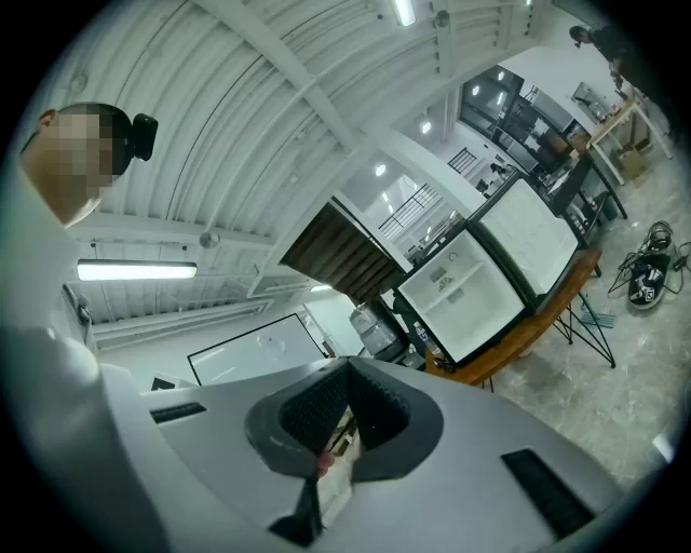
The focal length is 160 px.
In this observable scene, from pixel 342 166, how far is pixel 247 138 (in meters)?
1.042

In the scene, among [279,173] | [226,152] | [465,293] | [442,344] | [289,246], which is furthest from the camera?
[289,246]

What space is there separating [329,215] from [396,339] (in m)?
2.288

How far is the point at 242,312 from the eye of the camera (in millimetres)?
2642

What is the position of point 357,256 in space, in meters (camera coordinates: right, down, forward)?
(0.182, -0.386, 2.962)

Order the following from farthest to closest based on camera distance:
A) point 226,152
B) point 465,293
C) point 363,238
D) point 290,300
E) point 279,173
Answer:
point 290,300 → point 363,238 → point 279,173 → point 226,152 → point 465,293

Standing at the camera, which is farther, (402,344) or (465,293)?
(402,344)

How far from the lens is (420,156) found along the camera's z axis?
131.8cm

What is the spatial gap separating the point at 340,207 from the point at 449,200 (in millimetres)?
1502

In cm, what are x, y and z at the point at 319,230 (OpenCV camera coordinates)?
(-44.7, -72.3, 242.7)

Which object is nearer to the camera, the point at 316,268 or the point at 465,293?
the point at 465,293

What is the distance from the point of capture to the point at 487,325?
0.597m

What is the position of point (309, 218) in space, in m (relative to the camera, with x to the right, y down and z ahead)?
(-0.517, -0.785, 2.067)

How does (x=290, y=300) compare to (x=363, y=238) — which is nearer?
(x=363, y=238)

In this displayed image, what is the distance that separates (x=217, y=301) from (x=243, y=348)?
5.738 ft

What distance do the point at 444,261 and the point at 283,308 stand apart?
11.592 feet

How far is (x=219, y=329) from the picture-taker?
2331 mm

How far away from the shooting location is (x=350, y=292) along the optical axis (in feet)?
11.562

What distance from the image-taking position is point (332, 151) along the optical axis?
1.645 metres

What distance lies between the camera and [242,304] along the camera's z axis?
248.9 centimetres

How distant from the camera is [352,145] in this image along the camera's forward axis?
5.052 ft

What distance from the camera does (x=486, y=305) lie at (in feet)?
2.229

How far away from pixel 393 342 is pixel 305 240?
2242 millimetres
